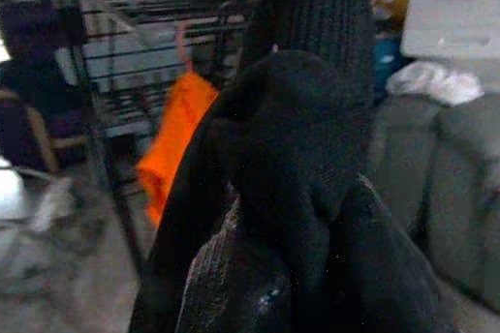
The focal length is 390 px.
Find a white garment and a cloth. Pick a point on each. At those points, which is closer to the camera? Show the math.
White garment: at (452, 86), depth ≈ 103.1 cm
Cloth: at (193, 95), depth ≈ 66.4 cm
Comparison: 66.4 < 103.1
Closer to the camera: cloth
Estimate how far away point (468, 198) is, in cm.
99.6
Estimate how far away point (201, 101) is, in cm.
67.6
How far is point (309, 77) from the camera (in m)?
0.068
